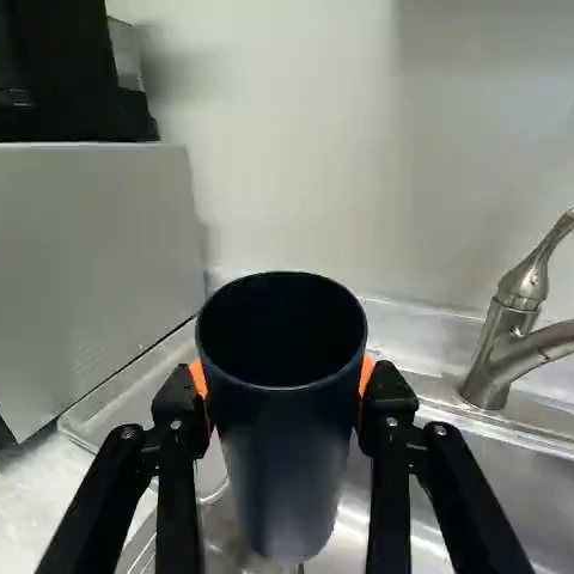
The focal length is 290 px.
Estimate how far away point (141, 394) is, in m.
0.419
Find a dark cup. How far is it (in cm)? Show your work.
Pixel: (279, 334)
Opposite edges: (252, 547), (289, 271)
Apparent size = √((289 − 252)² + (547 − 271)²) = 278 px
Real size ≈ 16.1 cm
Depth = focal length × real size / apparent size = 290 × 16.1 / 278 = 16.8 cm
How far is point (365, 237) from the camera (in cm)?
47.1
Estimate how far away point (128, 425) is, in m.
0.125
